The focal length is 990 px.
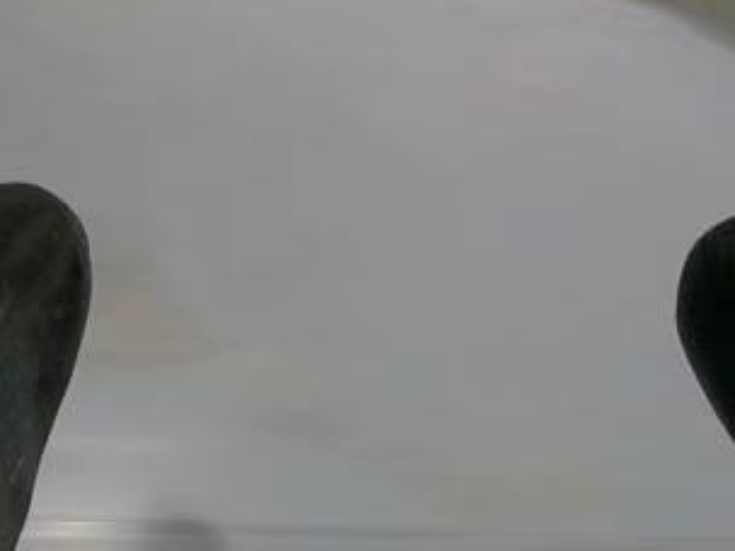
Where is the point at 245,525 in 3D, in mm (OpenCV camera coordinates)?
(-26, 53, 215)

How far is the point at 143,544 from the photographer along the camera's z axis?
0.664 ft

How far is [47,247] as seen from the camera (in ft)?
0.302

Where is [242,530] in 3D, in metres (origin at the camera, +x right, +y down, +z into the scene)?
(-0.027, 0.053, 0.214)

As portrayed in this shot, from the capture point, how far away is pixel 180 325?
26.4cm

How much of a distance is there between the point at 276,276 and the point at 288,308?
0.054 feet

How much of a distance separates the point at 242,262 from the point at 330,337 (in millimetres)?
40

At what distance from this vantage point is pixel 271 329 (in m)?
0.277

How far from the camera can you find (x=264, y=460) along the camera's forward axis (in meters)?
0.233

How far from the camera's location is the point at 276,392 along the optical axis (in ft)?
0.834

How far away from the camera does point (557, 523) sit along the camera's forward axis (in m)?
0.248

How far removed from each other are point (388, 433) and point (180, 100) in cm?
19.4

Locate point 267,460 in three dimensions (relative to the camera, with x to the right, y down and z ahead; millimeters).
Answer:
(-24, 42, 234)

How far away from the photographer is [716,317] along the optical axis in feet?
0.327

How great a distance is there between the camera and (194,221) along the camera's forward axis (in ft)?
1.030
